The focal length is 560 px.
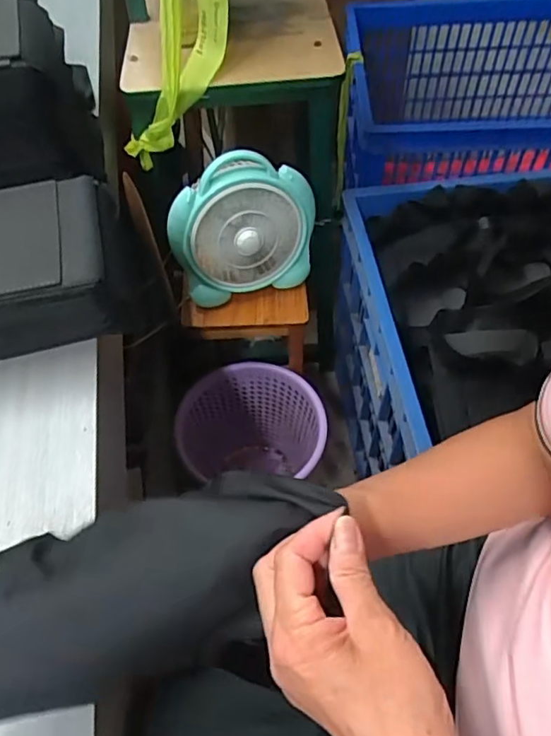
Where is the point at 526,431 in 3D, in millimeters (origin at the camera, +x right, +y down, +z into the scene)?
(178, 45, 408)

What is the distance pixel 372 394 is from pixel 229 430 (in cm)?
33.3

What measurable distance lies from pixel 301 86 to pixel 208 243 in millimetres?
268

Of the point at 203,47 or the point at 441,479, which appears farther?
the point at 203,47

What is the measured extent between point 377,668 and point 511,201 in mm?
923

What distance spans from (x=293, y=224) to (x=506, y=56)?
110.3 centimetres

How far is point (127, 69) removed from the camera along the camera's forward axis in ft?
2.756

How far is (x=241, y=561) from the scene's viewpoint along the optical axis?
0.320m

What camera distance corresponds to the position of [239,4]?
0.915 m

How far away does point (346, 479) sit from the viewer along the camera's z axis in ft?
4.067

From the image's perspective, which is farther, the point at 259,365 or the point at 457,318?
the point at 259,365

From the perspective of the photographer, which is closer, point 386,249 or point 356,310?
point 386,249

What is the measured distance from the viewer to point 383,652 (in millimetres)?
261

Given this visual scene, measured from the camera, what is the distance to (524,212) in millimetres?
987

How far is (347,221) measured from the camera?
1.081 m

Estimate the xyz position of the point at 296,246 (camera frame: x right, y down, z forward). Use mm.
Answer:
(34, -203, 937)

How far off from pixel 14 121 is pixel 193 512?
1.689 ft

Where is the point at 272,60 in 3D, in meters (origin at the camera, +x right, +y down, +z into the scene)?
(-0.006, -0.459, 0.835)

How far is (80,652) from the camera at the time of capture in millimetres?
297

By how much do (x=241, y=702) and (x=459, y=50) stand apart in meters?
1.719

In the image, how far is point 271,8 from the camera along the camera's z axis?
947mm

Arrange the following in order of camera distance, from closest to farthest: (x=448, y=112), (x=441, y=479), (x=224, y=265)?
(x=441, y=479), (x=224, y=265), (x=448, y=112)

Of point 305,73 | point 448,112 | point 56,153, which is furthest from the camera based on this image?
point 448,112
